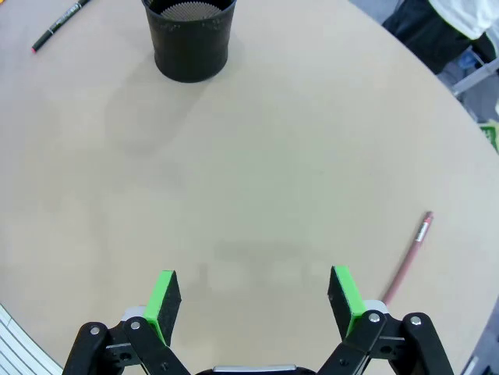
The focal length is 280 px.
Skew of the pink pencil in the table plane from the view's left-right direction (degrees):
53 deg
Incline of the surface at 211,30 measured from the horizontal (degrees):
86 deg
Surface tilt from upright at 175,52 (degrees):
1 deg
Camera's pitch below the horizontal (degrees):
77 deg
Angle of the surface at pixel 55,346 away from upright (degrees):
90 deg
